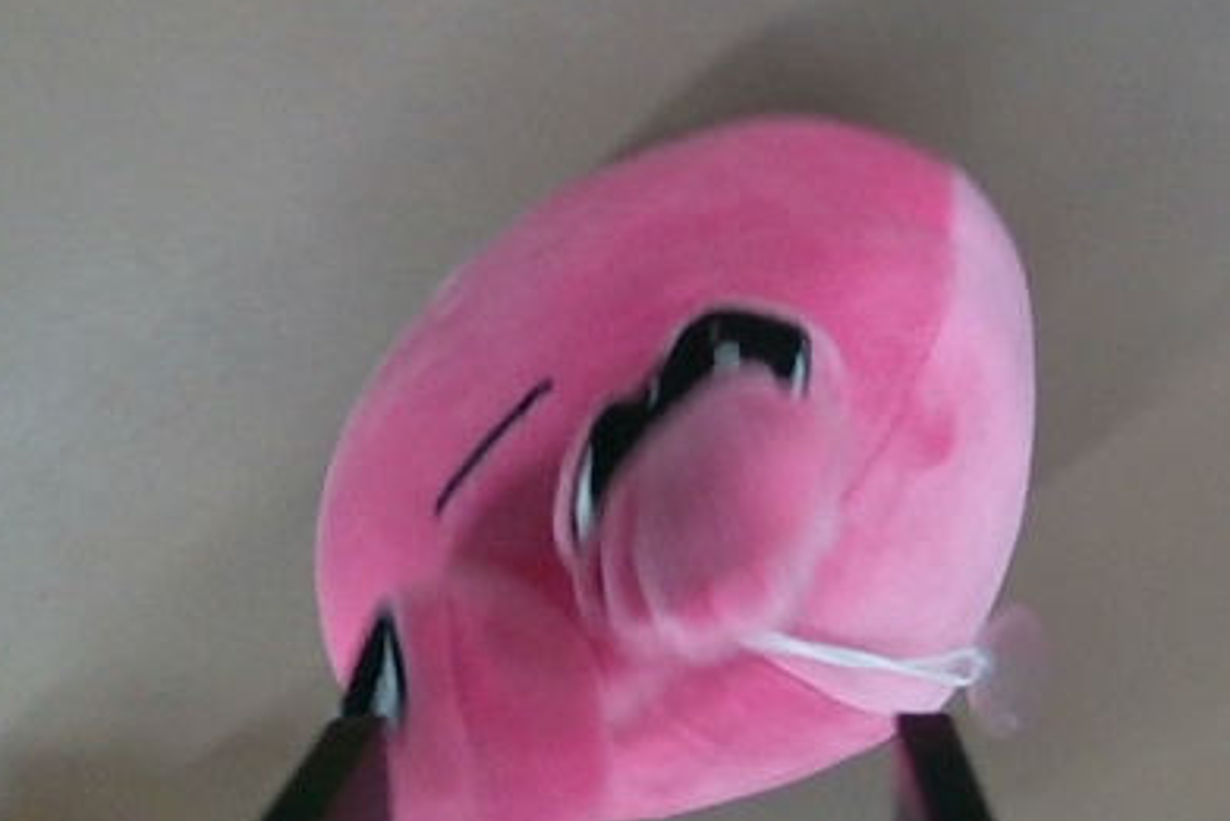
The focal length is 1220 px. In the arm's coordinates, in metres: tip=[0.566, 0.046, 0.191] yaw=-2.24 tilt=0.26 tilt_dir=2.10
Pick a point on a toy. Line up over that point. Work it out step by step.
Toy: at (687, 476)
Spot straight below the gripper: (662, 663)
Gap right in the image ≈ 0.004 m
Gap up in the image ≈ 0.029 m
Image right, in the arm's axes = (cos(yaw), sin(yaw)) = (cos(-2.24), sin(-2.24)) = (-0.620, -0.784)
Image up, in the arm's axes = (-sin(yaw), cos(yaw)) = (0.784, -0.620)
Move = gap right × image right + gap up × image up = 0.004 × (-0.620, -0.784) + 0.029 × (0.784, -0.620) = (0.020, -0.021) m
Goal = tip + move = (0.566, 0.046) + (0.020, -0.021) = (0.586, 0.025) m
Length of the move = √(0.020² + (-0.021)²) = 0.029 m
Lined up already (within 0.02 m)? 0.029 ≥ 0.02, so no
